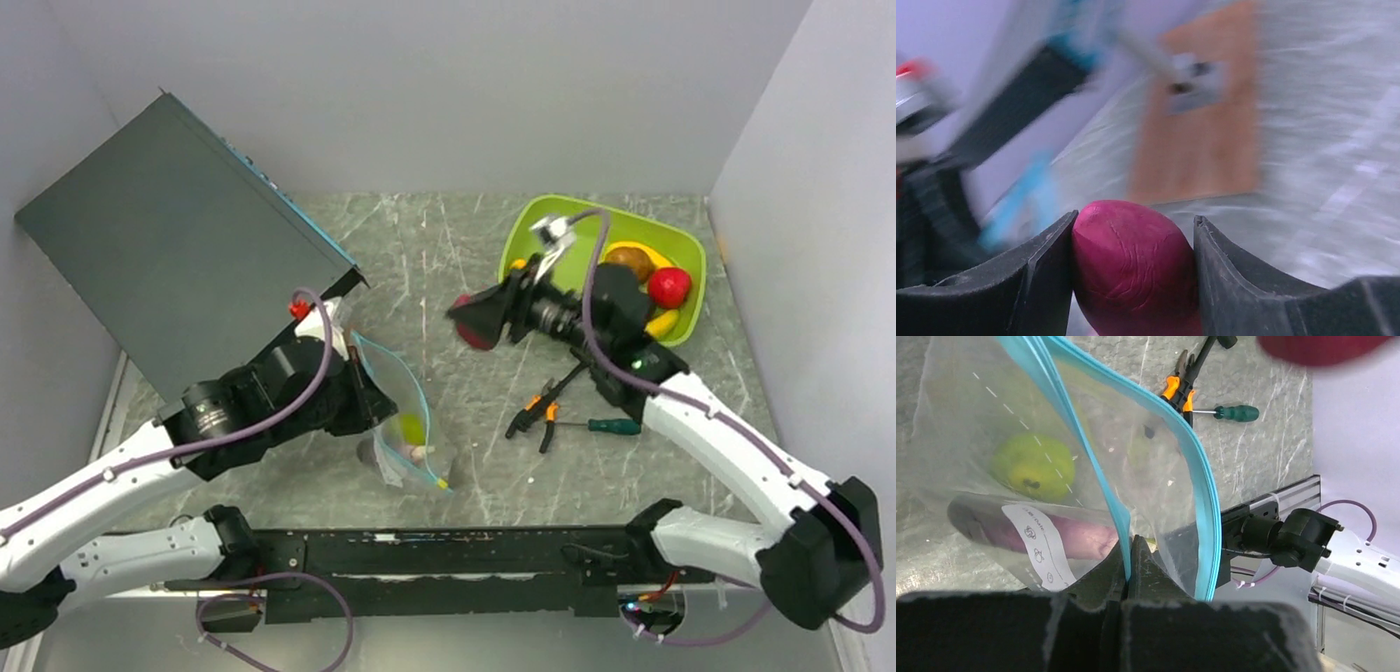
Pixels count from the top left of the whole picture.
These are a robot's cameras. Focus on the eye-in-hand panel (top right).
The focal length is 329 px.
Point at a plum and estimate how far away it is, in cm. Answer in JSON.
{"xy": [1137, 287], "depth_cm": 11.2}
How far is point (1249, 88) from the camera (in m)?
0.528
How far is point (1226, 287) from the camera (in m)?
0.085
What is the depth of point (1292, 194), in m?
0.415
